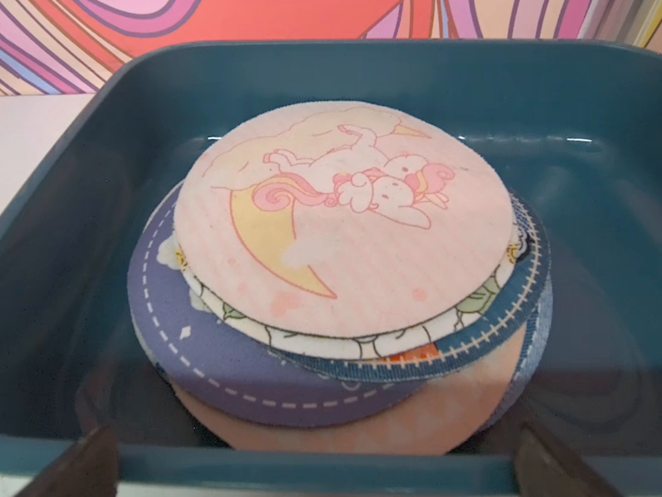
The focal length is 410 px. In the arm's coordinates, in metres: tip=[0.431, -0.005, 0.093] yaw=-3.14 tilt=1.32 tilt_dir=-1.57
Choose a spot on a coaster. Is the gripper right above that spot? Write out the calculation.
Coaster: pixel (344, 216)
Where the gripper would land: (322, 450)
Offset right in the picture ≈ 0.011 m
Offset up in the picture ≈ 0.115 m
Picture right, in the arm's axes = (cos(yaw), sin(yaw)) = (cos(-3.14), sin(-3.14)) = (-1.000, -0.002)
Picture up, in the arm's axes = (-sin(yaw), cos(yaw)) = (0.002, -1.000)
Move = offset right × picture right + offset up × picture up = 0.011 × (-1.000, -0.002) + 0.115 × (0.002, -1.000) = (-0.011, -0.115) m
Goal = tip + move = (0.431, -0.005) + (-0.011, -0.115) = (0.420, -0.120) m
Distance to move = √((-0.011)² + (-0.115)²) = 0.116 m
Lined up (within 0.02 m)? 0.116 ≥ 0.02, so no
